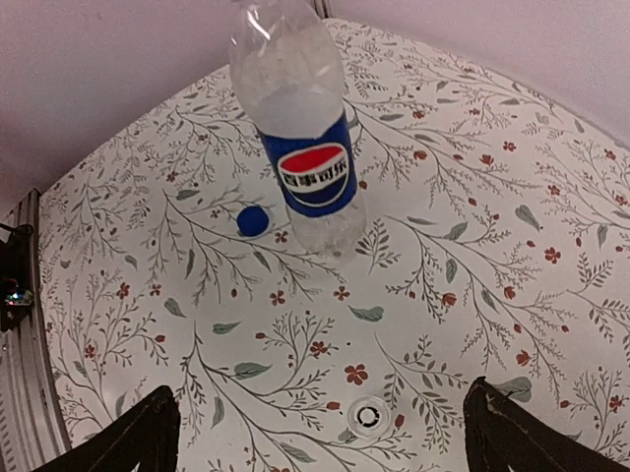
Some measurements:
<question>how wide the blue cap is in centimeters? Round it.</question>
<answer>Approx. 3 centimetres.</answer>
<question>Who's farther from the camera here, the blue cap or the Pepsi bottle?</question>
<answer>The blue cap.</answer>
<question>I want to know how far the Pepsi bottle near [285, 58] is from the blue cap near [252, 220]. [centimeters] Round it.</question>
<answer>Approx. 19 centimetres.</answer>
